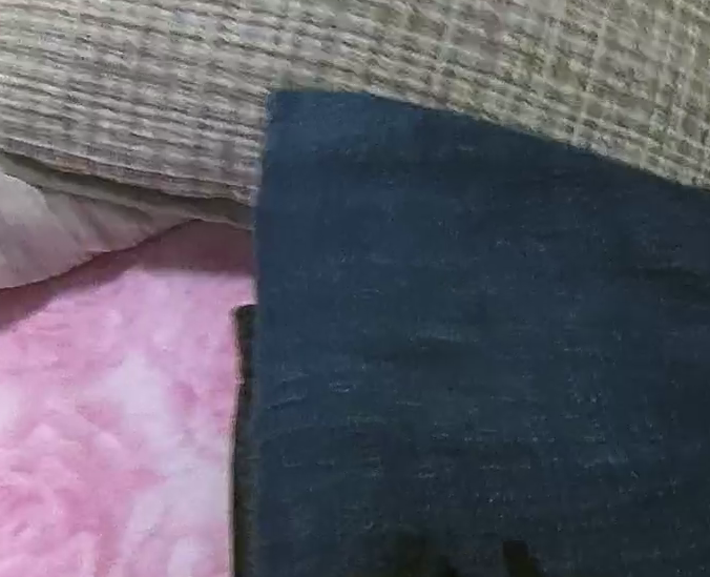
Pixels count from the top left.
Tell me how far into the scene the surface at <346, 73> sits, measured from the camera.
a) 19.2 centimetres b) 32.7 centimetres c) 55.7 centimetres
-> b)
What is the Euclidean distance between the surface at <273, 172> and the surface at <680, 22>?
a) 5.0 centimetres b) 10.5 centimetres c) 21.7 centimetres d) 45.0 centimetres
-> c)
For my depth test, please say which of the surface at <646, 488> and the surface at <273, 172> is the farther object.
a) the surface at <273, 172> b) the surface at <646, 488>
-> a)
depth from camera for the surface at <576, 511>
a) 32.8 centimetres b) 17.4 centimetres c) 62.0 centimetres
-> b)
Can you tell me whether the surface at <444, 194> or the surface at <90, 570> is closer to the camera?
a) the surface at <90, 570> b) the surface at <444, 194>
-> b)
